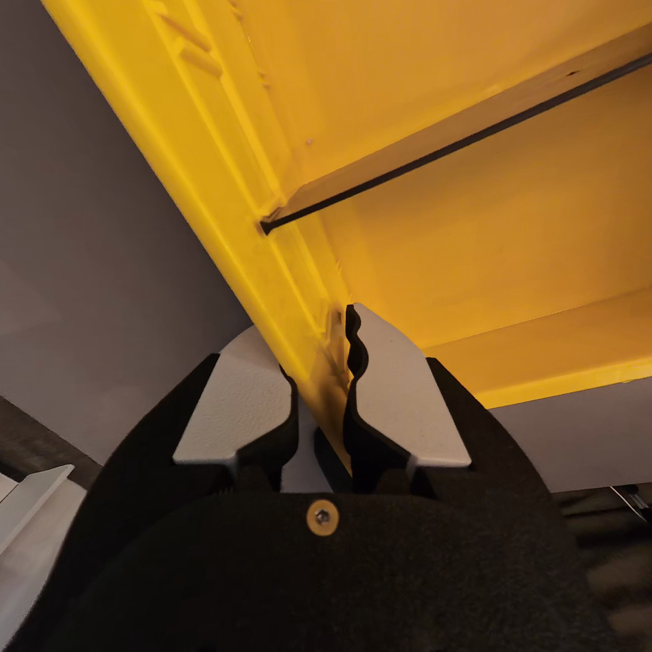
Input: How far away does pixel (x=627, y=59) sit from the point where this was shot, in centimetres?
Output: About 7.6 cm from the camera.
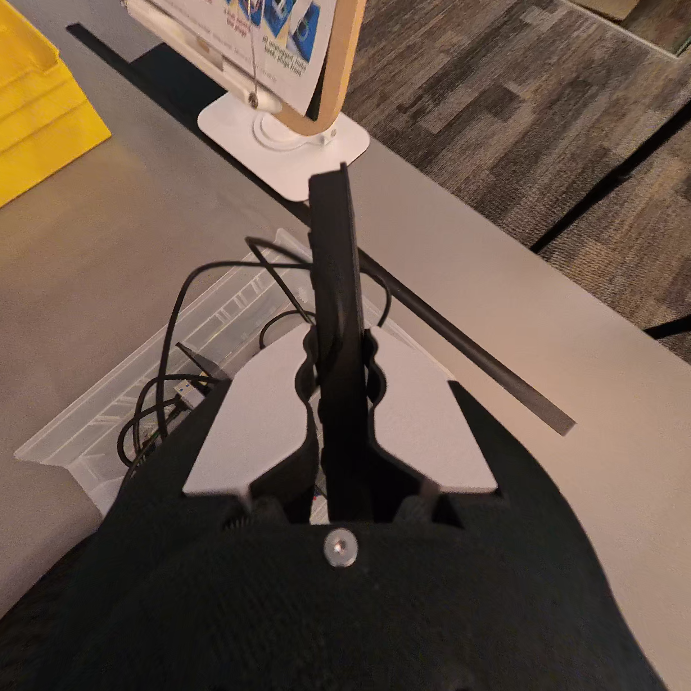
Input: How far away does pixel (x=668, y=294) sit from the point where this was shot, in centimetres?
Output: About 116.5 cm from the camera.
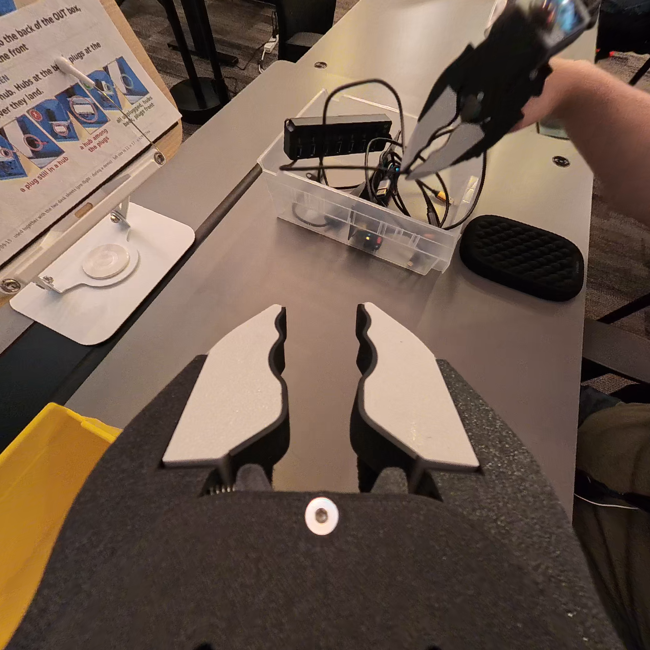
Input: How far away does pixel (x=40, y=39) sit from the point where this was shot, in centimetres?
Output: About 22.7 cm from the camera.
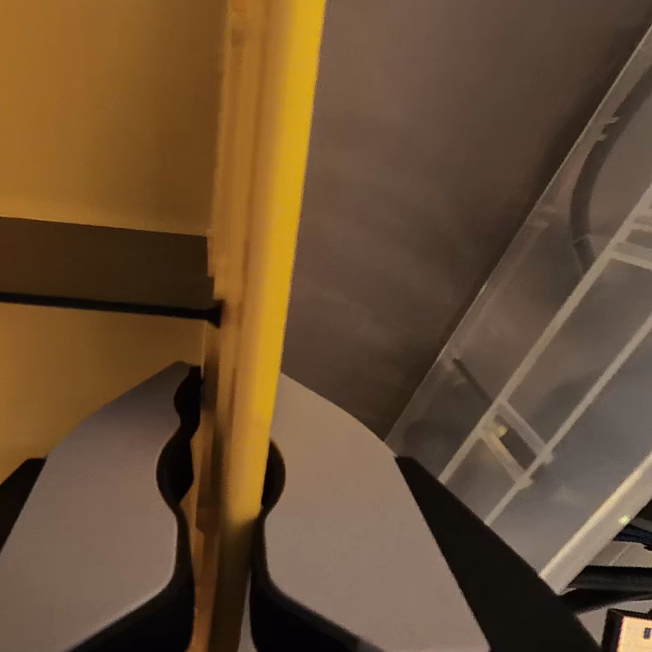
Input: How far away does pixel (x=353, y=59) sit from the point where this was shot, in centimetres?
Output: About 15.8 cm from the camera.
